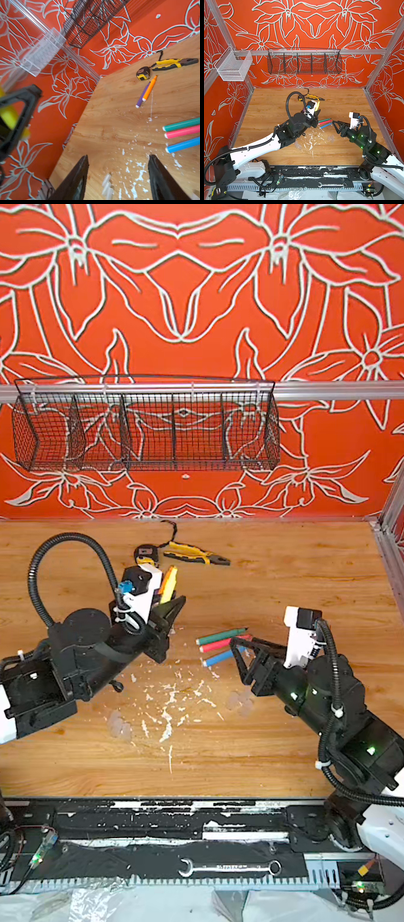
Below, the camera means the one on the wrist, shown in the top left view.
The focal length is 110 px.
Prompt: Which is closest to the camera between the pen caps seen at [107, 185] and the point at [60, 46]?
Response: the pen caps seen at [107, 185]

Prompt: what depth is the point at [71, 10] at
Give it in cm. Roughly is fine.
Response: 61 centimeters

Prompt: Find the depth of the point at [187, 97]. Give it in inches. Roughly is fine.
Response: 12 inches

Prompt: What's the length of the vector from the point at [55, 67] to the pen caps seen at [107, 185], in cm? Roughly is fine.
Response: 74 centimeters

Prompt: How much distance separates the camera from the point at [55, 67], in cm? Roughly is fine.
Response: 83 centimeters

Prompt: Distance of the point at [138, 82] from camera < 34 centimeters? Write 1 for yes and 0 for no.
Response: 0

